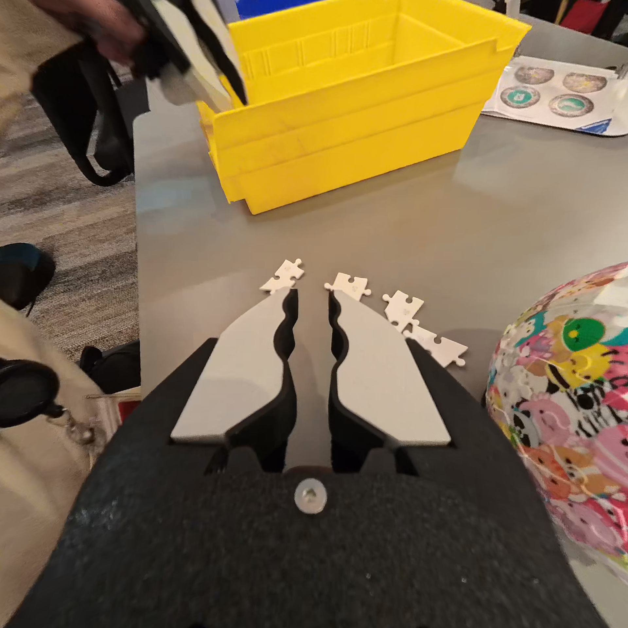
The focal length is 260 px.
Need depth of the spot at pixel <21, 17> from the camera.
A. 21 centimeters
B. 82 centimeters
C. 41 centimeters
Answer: A.
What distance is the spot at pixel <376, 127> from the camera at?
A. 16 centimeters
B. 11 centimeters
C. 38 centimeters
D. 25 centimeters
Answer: D.
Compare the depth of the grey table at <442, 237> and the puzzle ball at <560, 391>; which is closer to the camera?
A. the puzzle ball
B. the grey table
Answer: A.
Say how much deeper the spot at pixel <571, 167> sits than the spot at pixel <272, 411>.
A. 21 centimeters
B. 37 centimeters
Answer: A.
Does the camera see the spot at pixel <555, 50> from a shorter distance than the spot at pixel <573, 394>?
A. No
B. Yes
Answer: A.
